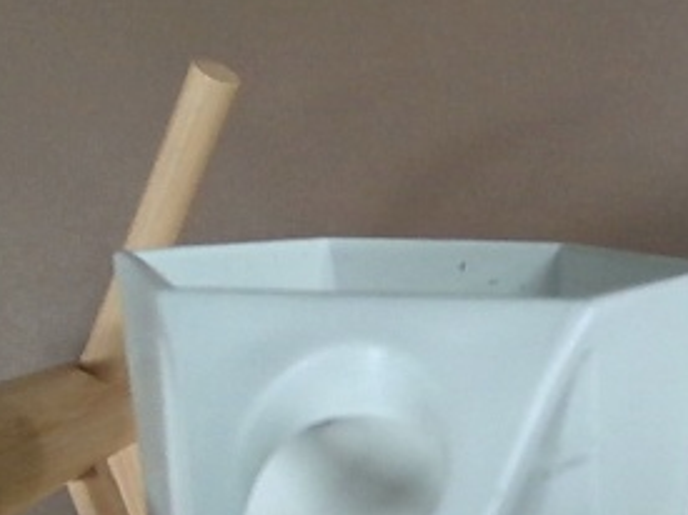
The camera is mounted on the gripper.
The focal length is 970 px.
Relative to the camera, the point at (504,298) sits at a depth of 10.4 cm.
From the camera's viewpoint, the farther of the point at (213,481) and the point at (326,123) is the point at (326,123).
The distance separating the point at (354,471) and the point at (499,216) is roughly 26.0 cm.
